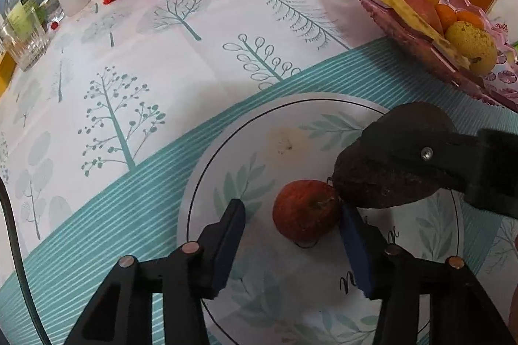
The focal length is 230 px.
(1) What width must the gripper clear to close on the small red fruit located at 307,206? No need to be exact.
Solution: ~34 mm
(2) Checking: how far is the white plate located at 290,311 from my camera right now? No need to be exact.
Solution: ~103 mm
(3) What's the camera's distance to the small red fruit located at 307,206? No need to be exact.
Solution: ~105 mm
